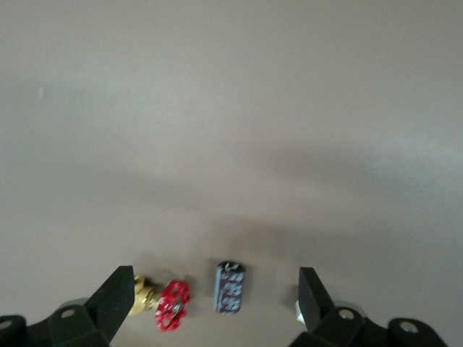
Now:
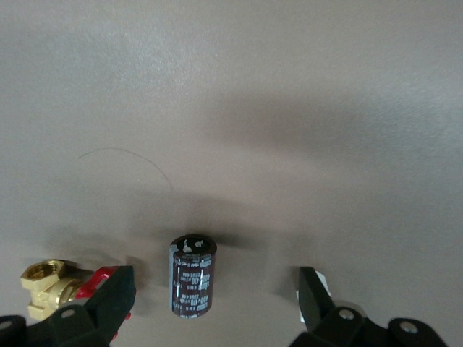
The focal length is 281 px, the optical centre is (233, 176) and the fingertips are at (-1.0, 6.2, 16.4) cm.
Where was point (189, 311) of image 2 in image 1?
[227, 310]
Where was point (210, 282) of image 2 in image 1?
[241, 290]
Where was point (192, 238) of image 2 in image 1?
[231, 262]
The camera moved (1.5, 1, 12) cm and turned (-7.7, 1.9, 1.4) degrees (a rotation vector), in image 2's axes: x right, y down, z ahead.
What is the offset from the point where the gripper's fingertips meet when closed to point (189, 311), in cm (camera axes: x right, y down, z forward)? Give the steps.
Same point in image 1: (227, 310)
Lens distortion: small
With the camera's turn undone = (227, 310) rotated by (7.7, -1.9, -1.4) degrees = (221, 267)
Shift in y = 267 − 311 = -44 px
Pixels from centre = 267 − 176 = 91 px
Depth = (focal length × move down − pixels from centre × move ahead) / shift = (281 × 1 − 91 × 12) / (-44) = (281 − 1092) / (-44) = -811 / (-44) = 18.4 cm
Right of the camera = (x − centre x) × depth / focal length = (189 − 233) × 18.4 / 281 = -2.9 cm
Down from the camera = (y − centre y) × depth / focal length = (311 − 176) × 18.4 / 281 = 8.8 cm
From the fingertips = (right, down, depth) − fingertips = (-2.9, 8.8, 18.4) − (-1.0, 6.2, 16.4) = (-1.9, 2.6, 2.0) cm
Is that point where the fingertips would close? no
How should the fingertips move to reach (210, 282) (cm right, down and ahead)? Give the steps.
Same point in image 1: (241, 290)
Lens distortion: small
With the camera's turn undone = (241, 290) rotated by (7.7, -1.9, -1.4) degrees = (234, 248)
Shift in y = 248 − 282 = -34 px
Pixels from centre = 248 − 176 = 72 px
Depth = (focal length × move down − pixels from centre × move ahead) / shift = (281 × 1 − 72 × 12) / (-34) = (281 − 864) / (-34) = -583 / (-34) = 17.1 cm
Right of the camera = (x − centre x) × depth / focal length = (210 − 233) × 17.1 / 281 = -1.4 cm
Down from the camera = (y − centre y) × depth / focal length = (282 − 176) × 17.1 / 281 = 6.5 cm
From the fingertips = (right, down, depth) − fingertips = (-1.4, 6.5, 17.1) − (-1.0, 6.2, 16.4) = (-0.4, 0.3, 0.7) cm
Is that point where the fingertips would close? maybe
